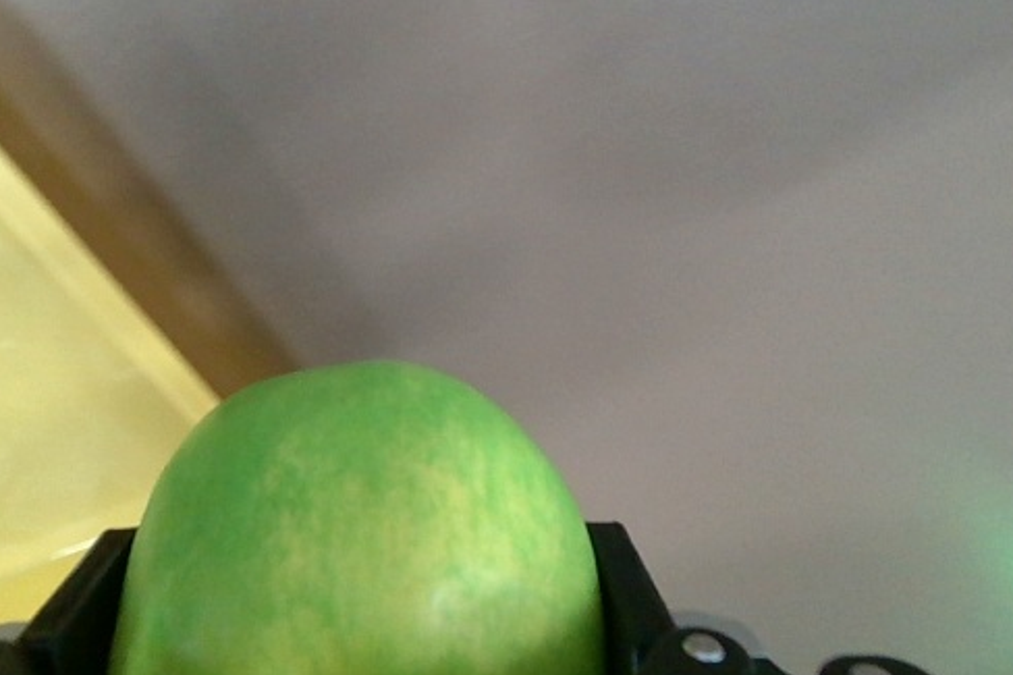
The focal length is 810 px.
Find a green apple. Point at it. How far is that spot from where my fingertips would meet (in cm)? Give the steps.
Where the fingertips would meet: at (365, 545), depth: about 16.4 cm
Green apple: at (364, 570), depth: about 11.0 cm
Ahead = object depth - fingertip depth = 11.0 - 16.4 = -5.4 cm
Right of the fingertips: about 0.3 cm
Down from the fingertips: about -1.6 cm
Total distance = sqrt(ahead^2 + right^2 + down^2) = sqrt((-5.4)^2 + 0.3^2 + (-1.6)^2) = 5.6 cm
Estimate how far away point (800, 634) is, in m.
0.423
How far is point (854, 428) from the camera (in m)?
0.338
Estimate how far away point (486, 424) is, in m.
0.134
